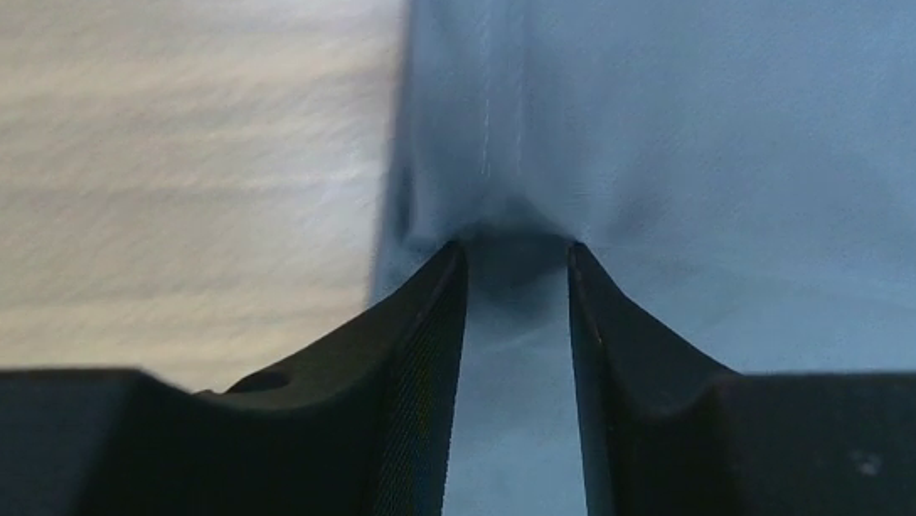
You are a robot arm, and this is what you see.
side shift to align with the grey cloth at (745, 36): 4.9 cm right
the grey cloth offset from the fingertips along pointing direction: 3.0 cm
